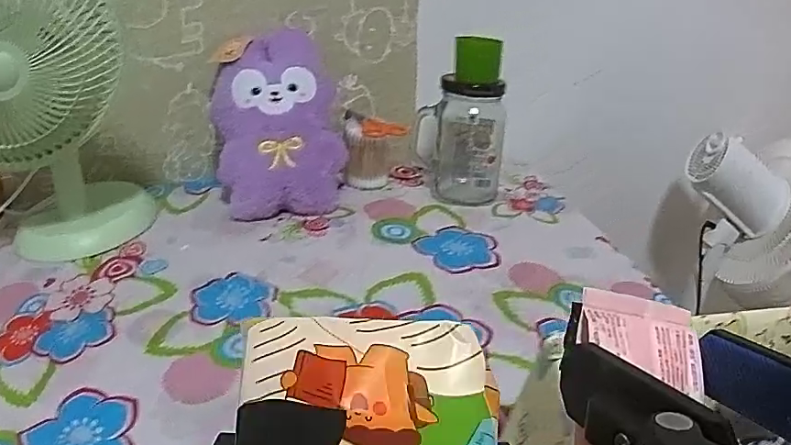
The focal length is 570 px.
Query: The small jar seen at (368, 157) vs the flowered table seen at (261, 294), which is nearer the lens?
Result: flowered table
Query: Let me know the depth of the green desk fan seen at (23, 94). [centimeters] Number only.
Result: 39.5
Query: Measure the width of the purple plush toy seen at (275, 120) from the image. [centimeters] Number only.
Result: 14.2
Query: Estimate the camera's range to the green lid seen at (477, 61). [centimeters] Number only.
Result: 54.8
